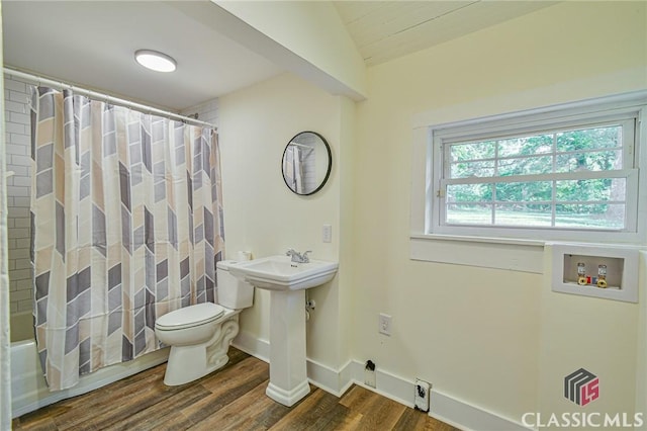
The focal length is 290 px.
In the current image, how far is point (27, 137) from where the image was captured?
226cm

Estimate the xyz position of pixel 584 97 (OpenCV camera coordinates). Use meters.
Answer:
(1.21, -0.55, 1.33)

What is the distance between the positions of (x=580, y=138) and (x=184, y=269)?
279 centimetres

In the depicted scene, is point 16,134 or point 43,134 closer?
point 43,134

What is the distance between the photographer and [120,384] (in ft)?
6.63

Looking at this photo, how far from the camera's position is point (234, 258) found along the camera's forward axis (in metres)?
2.66

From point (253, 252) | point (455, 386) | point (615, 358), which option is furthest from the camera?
point (253, 252)

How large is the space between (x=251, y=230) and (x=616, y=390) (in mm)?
2350

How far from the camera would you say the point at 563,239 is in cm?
147

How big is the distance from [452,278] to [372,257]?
1.71 feet

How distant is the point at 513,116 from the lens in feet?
5.06

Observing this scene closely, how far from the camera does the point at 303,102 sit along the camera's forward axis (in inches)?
82.4

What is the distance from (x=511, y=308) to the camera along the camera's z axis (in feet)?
5.00

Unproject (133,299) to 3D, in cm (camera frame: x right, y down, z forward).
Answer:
(-141, 63, 213)

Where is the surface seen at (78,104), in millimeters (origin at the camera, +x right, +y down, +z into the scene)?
(-1624, -733, 1892)

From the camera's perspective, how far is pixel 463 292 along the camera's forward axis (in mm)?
1657

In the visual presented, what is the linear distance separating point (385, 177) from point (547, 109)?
35.5 inches

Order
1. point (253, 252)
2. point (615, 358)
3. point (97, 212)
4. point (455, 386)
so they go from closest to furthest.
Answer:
point (615, 358) → point (455, 386) → point (97, 212) → point (253, 252)

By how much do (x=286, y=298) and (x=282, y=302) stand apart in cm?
4

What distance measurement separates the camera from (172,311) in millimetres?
2303

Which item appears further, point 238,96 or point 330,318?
point 238,96

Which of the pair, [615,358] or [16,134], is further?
[16,134]

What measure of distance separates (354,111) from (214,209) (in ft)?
4.97
